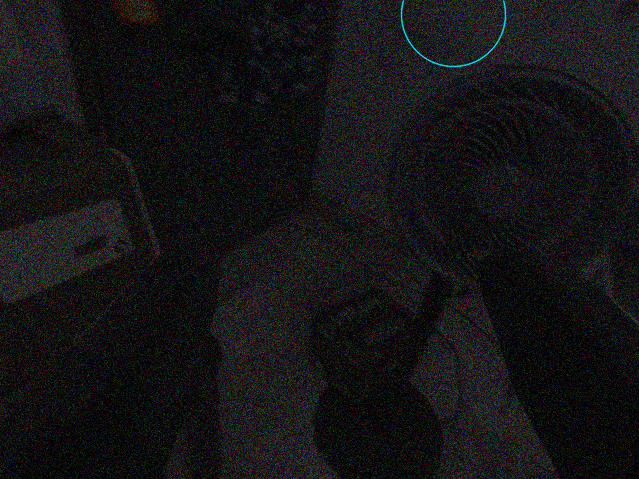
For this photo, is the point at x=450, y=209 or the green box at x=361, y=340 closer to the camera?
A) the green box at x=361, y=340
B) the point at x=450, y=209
B

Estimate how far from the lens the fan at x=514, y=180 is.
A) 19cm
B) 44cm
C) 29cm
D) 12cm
B

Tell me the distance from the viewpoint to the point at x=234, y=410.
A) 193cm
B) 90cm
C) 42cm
B

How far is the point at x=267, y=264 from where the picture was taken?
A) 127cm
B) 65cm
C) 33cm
A

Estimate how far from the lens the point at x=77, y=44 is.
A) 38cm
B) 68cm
B

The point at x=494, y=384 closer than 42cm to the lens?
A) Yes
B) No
B

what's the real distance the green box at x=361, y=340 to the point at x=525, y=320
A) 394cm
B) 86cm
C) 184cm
B

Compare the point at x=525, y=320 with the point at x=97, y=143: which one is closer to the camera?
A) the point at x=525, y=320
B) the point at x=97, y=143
A

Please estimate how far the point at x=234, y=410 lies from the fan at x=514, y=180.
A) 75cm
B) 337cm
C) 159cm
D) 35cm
A

